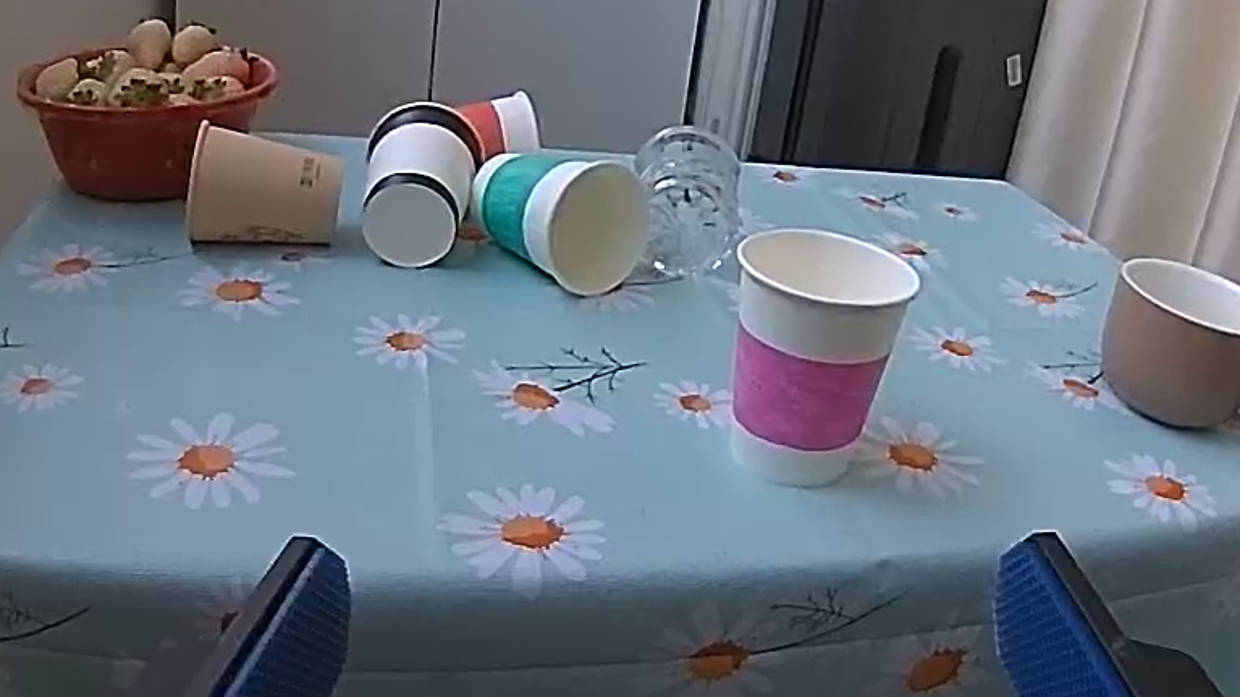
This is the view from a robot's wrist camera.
Horizontal position check: is the tan cup at (256, 191) right or left of the pink-banded paper cup at (822, 299) in the image?
Answer:
Left.
The daisy-print cloth at (634, 680) needs to end up where the pink-banded paper cup at (822, 299) is; how far left/right, up/down and forward/back should it go by the camera's axes? (in centimetres)
Answer:
7.4 centimetres to the right, 14.3 centimetres up, 4.3 centimetres forward.
Horizontally in the image, is the pink-banded paper cup at (822, 299) on the left or the right of the tan mug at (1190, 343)?
Answer:
Left.
In the robot's view, is the pink-banded paper cup at (822, 299) wider than 10 centimetres?
Answer:
No.
